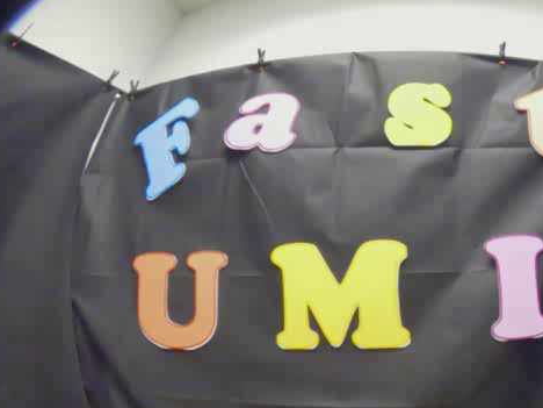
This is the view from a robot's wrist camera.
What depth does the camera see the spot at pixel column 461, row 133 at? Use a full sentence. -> Seen from the camera, the spot at pixel column 461, row 133 lies at a depth of 0.952 meters.
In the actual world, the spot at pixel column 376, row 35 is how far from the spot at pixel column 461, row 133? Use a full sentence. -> The real-world distance between the spot at pixel column 376, row 35 and the spot at pixel column 461, row 133 is approximately 0.543 meters.
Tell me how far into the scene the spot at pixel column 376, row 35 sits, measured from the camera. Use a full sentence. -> The camera sees the spot at pixel column 376, row 35 at a depth of 1.169 meters.
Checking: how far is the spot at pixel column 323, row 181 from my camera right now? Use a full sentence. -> The distance from the camera to the spot at pixel column 323, row 181 is 1.030 meters.
